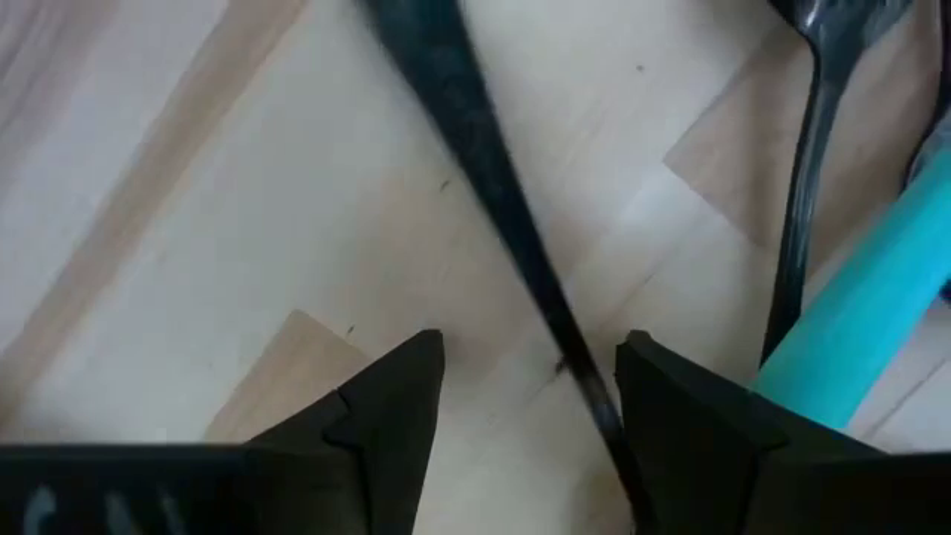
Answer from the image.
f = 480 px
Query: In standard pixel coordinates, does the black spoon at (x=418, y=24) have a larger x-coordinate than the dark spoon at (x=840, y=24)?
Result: no
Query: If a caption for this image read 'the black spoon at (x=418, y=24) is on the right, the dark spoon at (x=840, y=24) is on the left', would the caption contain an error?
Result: yes
